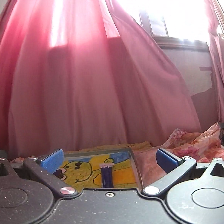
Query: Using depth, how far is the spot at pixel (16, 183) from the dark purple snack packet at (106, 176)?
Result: My estimate is 34.7 centimetres.
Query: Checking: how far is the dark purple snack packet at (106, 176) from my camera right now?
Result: It's 36.6 centimetres away.
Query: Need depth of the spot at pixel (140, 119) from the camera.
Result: The camera is 64.8 centimetres from the spot at pixel (140, 119).
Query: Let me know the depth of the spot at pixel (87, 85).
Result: Close to 60.9 centimetres.
